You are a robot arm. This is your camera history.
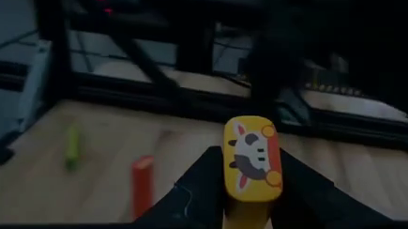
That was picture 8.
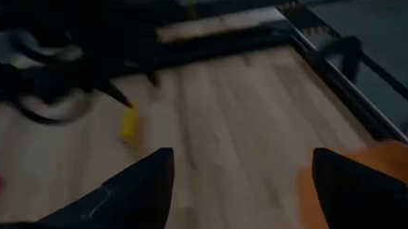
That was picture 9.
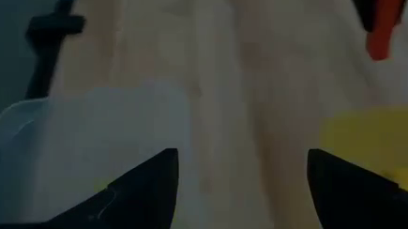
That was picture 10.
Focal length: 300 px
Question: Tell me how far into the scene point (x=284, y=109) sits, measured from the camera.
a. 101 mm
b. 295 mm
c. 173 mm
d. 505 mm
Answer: b.

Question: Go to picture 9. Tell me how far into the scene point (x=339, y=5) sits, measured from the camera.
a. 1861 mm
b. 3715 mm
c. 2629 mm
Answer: c.

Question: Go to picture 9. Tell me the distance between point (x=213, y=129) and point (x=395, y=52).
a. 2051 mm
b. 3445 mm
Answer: a.

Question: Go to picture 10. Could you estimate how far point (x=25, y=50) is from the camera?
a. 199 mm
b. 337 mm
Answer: b.

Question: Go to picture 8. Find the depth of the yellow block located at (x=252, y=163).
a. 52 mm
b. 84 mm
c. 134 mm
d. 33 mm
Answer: b.

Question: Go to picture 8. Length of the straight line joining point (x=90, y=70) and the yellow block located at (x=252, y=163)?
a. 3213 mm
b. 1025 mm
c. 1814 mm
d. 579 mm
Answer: d.

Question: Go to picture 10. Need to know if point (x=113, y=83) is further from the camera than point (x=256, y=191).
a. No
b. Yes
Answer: b.

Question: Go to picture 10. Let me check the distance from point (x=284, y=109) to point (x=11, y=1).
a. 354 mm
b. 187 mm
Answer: a.

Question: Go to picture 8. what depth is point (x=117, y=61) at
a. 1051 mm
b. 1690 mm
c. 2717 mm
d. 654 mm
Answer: d.

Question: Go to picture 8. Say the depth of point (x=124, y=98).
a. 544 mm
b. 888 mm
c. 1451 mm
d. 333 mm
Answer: a.

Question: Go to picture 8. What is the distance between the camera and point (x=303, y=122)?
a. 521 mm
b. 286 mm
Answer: a.

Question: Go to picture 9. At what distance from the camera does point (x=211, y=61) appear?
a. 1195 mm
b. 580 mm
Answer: b.

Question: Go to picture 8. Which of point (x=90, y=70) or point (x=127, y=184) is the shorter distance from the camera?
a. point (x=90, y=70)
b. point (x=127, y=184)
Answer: b.

